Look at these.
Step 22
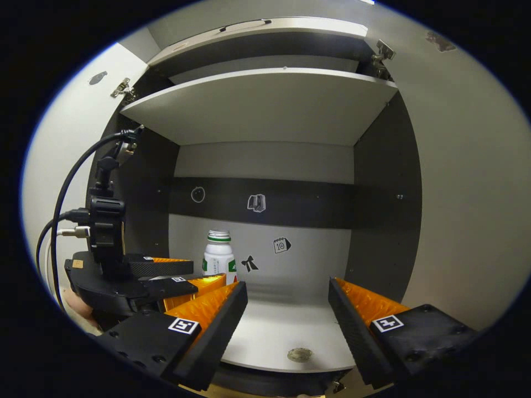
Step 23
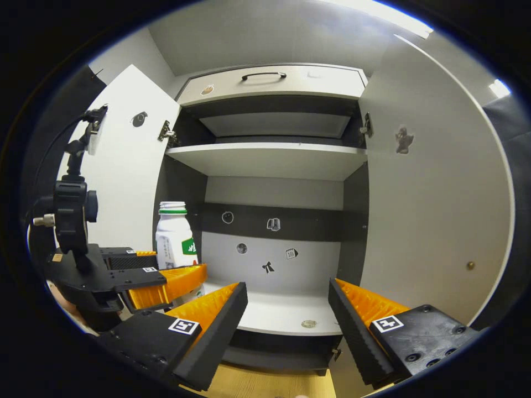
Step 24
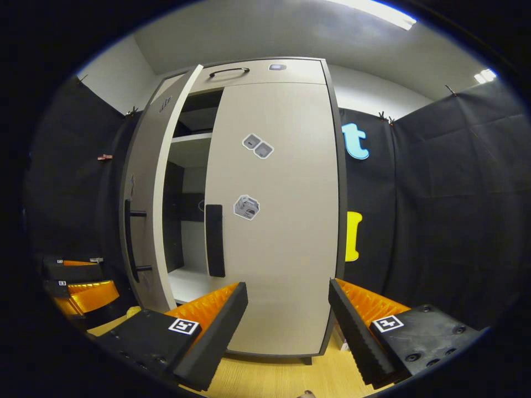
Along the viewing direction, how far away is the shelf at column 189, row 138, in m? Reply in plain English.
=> The shelf at column 189, row 138 sits about 0.385 metres away.
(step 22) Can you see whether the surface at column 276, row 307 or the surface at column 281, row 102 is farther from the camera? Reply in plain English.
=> I'd go with the surface at column 276, row 307.
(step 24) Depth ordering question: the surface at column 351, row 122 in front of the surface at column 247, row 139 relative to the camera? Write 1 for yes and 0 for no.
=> 0
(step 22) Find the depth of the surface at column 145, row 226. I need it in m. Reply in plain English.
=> It's about 0.362 metres away.
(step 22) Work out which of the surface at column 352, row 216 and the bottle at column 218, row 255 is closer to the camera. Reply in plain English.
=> The closer one is the bottle at column 218, row 255.
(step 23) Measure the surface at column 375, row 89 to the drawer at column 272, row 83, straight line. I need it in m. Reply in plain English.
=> Around 0.243 metres.
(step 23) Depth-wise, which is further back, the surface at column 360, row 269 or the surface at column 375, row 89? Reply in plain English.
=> Looks like the surface at column 360, row 269.
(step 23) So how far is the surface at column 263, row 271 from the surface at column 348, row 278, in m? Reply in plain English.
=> Close to 0.282 metres.
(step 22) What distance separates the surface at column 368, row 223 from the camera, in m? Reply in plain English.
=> The camera is 0.265 metres from the surface at column 368, row 223.
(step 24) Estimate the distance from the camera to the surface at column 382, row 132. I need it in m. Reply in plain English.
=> Its depth is about 0.965 metres.
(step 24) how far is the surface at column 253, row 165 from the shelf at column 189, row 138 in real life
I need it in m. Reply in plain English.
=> About 0.205 metres, straight-line.
